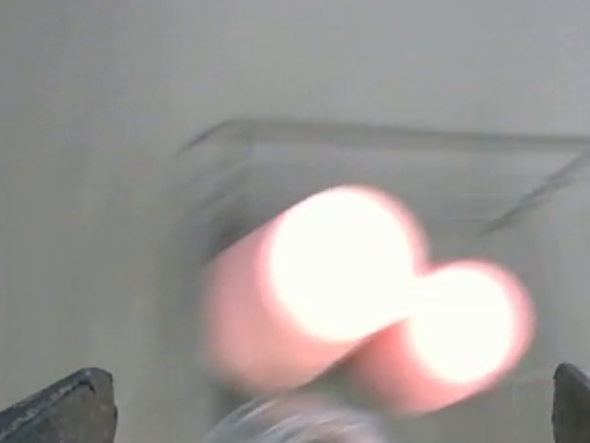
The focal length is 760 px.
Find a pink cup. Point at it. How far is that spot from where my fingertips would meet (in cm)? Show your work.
Where the fingertips would meet: at (330, 385), depth ≈ 14.9 cm
Pink cup: at (322, 277), depth ≈ 29.7 cm
Forward = object depth − fingertip depth = 29.7 − 14.9 = 14.8 cm
Right of the fingertips ≈ -0.2 cm
Down from the fingertips ≈ -2.3 cm
Distance = √(forward² + right² + down²) = √(14.8² + (-0.2)² + (-2.3)²) = 15.0 cm
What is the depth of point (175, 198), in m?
0.444
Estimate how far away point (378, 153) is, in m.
0.502
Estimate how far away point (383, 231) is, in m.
0.310
